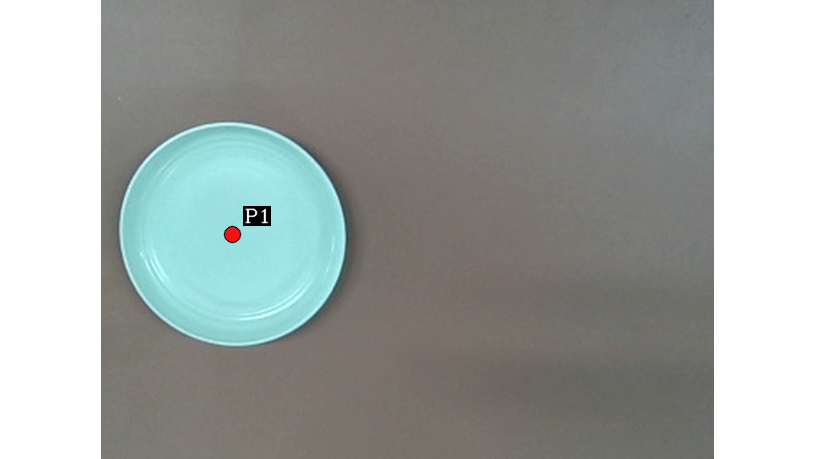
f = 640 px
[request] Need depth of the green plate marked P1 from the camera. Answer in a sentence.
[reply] The camera is 22.5 inches from the green plate marked P1.
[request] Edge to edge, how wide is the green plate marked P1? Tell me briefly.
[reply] roughly 7.9 inches
